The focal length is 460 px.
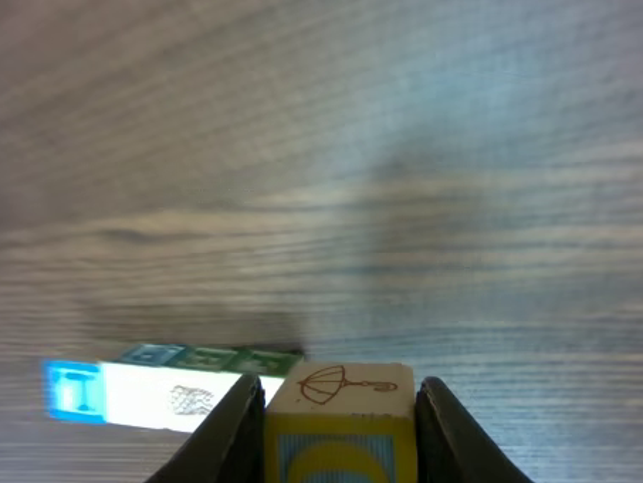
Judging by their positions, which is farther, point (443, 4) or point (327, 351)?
point (327, 351)

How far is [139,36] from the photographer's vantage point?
22.7cm

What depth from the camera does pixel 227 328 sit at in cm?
23.8

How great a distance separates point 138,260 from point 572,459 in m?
0.233

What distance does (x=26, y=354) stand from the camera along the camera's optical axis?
27.0 cm

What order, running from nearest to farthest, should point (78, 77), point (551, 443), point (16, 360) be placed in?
point (551, 443)
point (78, 77)
point (16, 360)

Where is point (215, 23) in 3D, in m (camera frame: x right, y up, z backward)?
(-0.050, 0.103, -0.218)

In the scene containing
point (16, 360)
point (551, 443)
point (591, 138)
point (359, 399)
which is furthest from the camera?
point (16, 360)

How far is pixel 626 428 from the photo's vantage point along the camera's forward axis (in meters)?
0.199

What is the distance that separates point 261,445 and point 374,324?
0.138 m

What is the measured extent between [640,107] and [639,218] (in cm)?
4.6

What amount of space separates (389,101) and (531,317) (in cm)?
11.6

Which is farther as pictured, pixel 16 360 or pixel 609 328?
pixel 16 360

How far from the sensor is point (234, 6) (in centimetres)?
21.4

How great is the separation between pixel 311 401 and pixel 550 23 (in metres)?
0.181

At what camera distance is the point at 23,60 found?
24.4cm

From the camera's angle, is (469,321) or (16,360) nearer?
(469,321)

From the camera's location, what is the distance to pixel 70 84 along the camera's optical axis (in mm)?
240

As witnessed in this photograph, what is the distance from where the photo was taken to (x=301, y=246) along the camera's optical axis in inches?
8.76

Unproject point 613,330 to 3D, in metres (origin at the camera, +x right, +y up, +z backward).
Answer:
(0.128, -0.039, -0.195)

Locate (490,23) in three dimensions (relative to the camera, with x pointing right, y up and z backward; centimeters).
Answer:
(7.2, 9.2, -18.9)

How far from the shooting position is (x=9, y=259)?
10.38 inches

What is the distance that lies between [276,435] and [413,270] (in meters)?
0.139
